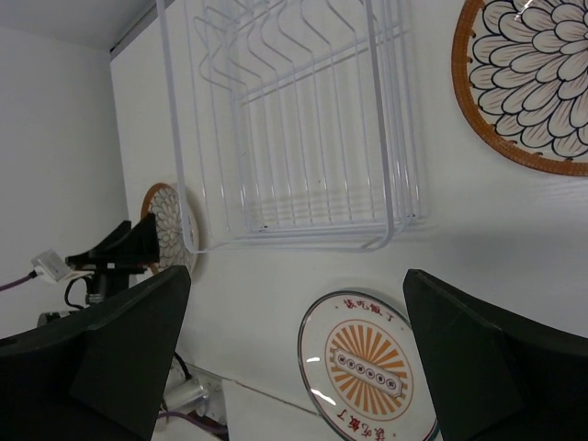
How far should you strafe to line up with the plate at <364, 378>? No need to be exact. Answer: 8 cm right
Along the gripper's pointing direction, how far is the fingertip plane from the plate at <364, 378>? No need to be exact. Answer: 6 cm
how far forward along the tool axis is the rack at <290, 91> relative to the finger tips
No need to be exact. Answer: 37 cm
